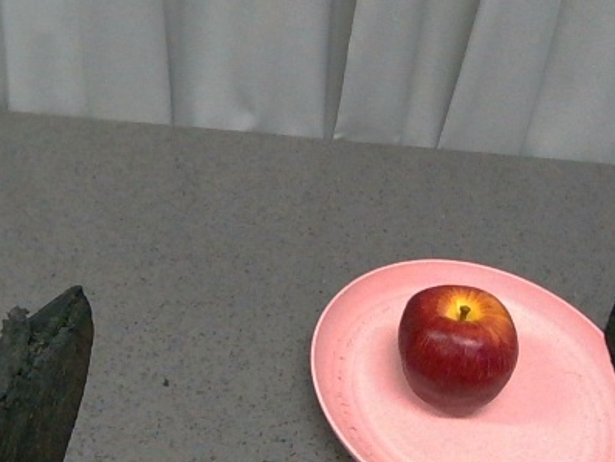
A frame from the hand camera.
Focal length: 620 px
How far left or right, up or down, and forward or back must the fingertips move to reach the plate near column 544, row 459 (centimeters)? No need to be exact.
16 cm right, 28 cm down and 18 cm forward
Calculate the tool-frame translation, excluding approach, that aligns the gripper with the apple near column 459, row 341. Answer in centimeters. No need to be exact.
10 cm right and 20 cm down
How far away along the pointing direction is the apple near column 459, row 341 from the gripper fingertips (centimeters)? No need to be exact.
About 21 cm
